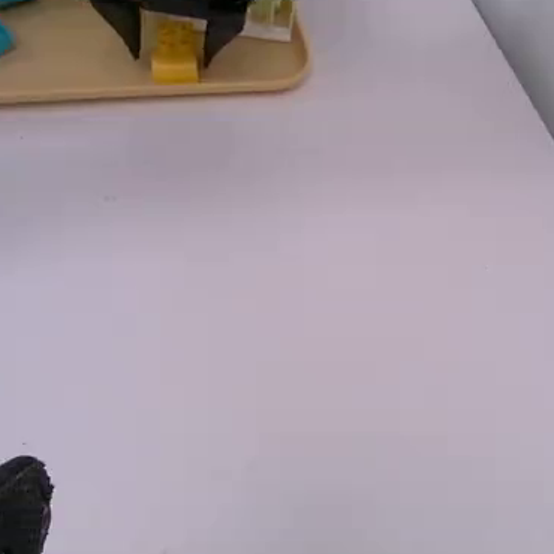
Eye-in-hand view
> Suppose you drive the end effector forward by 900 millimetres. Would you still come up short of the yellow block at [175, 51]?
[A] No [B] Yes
A
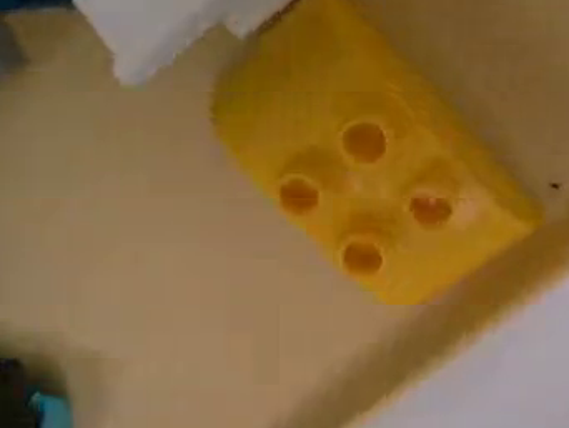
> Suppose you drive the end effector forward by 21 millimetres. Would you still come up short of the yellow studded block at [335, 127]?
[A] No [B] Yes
B
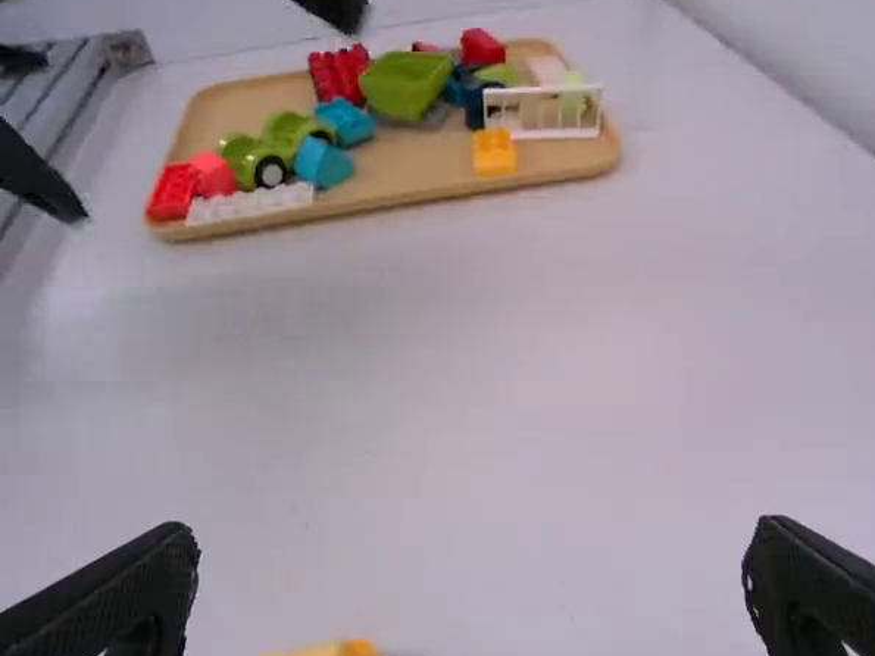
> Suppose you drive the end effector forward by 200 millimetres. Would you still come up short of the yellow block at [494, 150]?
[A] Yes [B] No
A
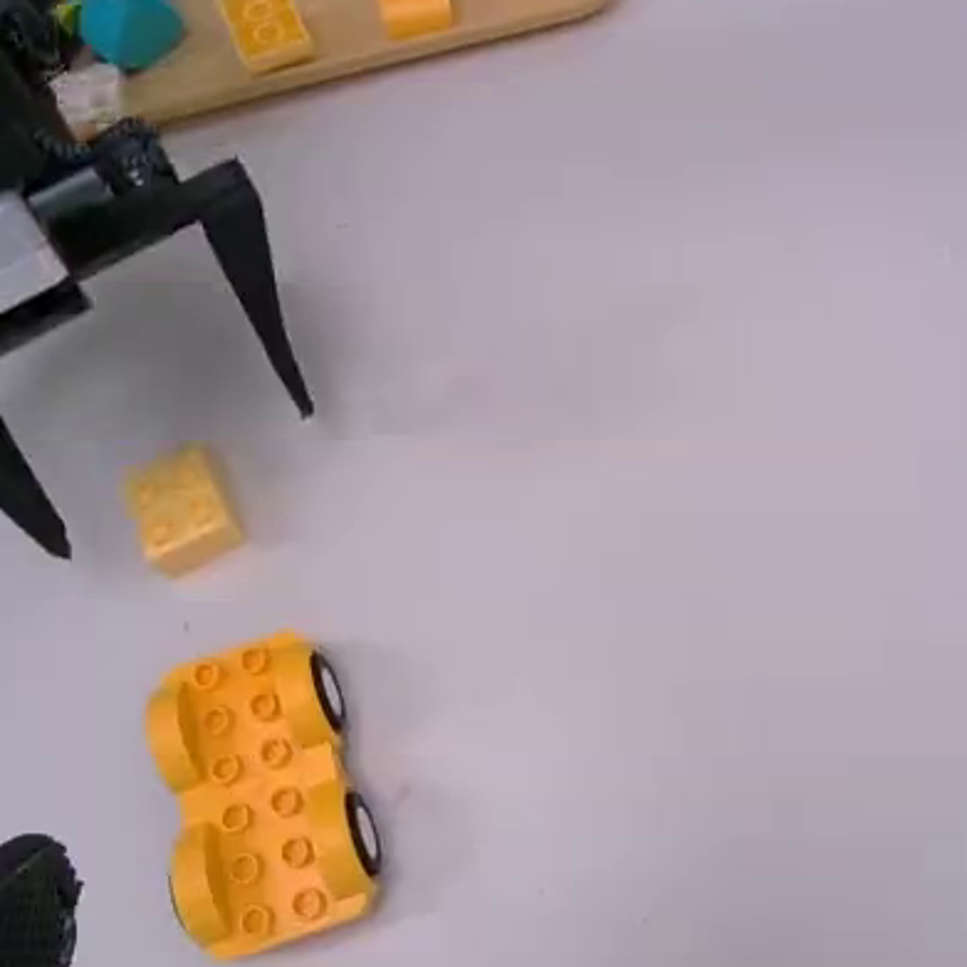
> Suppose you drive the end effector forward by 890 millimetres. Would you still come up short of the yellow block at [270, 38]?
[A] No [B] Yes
A
